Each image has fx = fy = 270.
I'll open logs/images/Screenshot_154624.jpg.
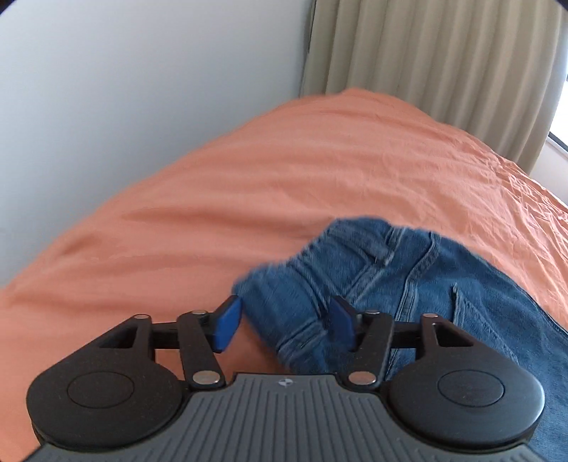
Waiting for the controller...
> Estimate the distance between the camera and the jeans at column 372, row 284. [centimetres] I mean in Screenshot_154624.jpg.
Estimated at 17.1 cm.
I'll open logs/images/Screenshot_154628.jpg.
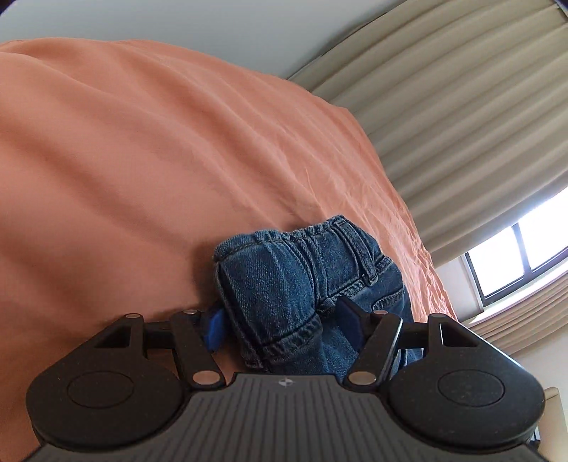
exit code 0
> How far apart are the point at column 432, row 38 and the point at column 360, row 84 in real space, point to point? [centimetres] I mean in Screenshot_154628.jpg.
Somewhere around 52.3 cm.
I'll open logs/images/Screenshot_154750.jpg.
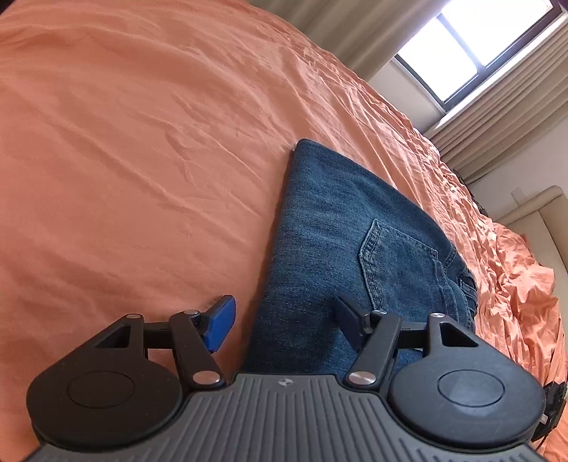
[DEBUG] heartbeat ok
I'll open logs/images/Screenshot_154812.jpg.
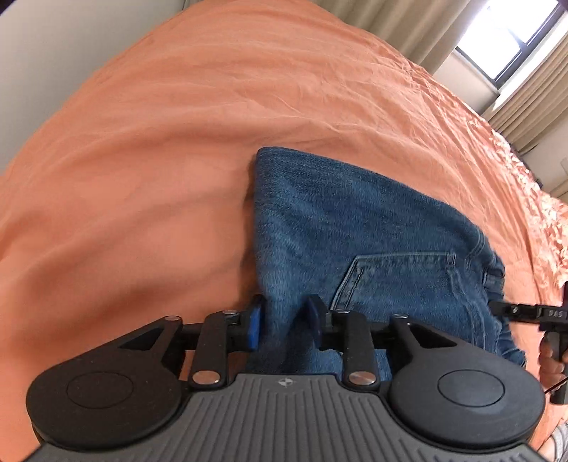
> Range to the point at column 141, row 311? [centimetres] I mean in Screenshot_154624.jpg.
I'd estimate 15.5 cm.
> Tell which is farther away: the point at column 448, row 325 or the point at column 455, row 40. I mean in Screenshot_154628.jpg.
I'd go with the point at column 455, row 40.
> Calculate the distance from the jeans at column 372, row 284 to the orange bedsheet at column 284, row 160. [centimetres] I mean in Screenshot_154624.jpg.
approx 18.2 cm
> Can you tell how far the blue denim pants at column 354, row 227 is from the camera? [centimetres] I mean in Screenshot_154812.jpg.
About 17.1 cm from the camera.
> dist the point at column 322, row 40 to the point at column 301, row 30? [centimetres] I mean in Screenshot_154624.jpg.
approx 12.7 cm
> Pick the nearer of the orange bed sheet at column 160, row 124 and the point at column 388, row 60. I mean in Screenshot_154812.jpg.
Looks like the orange bed sheet at column 160, row 124.
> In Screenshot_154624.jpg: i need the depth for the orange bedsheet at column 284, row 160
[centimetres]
Its depth is about 29.5 cm.
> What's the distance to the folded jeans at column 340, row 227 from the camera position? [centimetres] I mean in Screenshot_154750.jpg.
About 20.8 cm.
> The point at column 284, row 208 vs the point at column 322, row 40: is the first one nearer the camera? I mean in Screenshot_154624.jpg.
Yes.
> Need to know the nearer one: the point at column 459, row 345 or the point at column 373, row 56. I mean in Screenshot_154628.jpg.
The point at column 459, row 345, I think.
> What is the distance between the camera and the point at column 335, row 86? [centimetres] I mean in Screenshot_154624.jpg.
124.0 cm.
